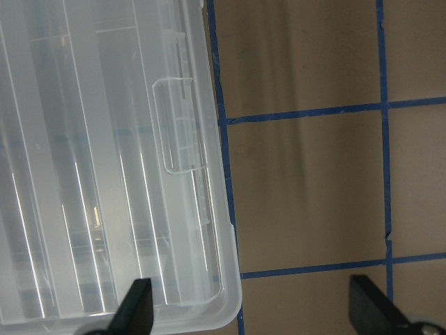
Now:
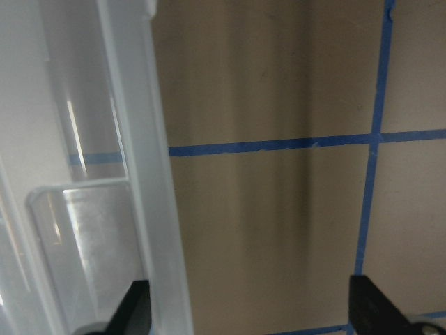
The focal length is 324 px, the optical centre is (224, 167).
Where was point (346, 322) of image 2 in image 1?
[385, 257]
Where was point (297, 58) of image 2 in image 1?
[324, 56]
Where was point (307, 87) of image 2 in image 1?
[333, 73]
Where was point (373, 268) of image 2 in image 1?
[399, 208]
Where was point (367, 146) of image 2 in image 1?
[380, 111]
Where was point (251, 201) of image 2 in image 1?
[301, 153]
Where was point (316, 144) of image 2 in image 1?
[343, 111]
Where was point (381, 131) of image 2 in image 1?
[388, 100]
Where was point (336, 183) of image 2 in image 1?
[360, 139]
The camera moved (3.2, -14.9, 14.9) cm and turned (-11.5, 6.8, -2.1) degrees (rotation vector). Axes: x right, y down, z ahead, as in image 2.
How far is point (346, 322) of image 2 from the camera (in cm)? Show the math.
Match in image 1: (385, 257)
Lens distortion: small
Without the rotation = (385, 257) rotated by (11.5, -6.8, 2.1) degrees = (333, 192)
Parallax in y = 192 - 322 = -130 px
Pixels from centre = 192 - 167 = 25 px
Depth = (focal length * move down - pixels from centre * move ahead) / parallax = (324 * (-14.9) - 25 * 14.9) / (-130) = (-4827.6 - 372.5) / (-130) = -5200.1 / (-130) = 40.0 cm
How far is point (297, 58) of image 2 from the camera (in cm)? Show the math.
Match in image 1: (324, 56)
Lens distortion: small
Without the rotation = (324, 56) rotated by (11.5, -6.8, 2.1) degrees = (296, -15)
Parallax in y = -15 - 58 = -73 px
Pixels from centre = -15 - 167 = -182 px
Depth = (focal length * move down - pixels from centre * move ahead) / parallax = (324 * (-14.9) - (-182) * 14.9) / (-73) = (-4827.6 - (-2711.8)) / (-73) = -2115.8 / (-73) = 29.0 cm
